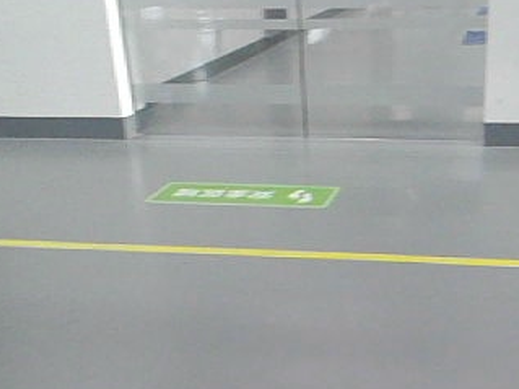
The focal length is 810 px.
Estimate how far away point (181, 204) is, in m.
3.058
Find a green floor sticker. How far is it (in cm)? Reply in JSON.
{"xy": [316, 197], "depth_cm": 309.1}
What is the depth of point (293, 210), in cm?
296.3
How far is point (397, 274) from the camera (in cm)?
240.8
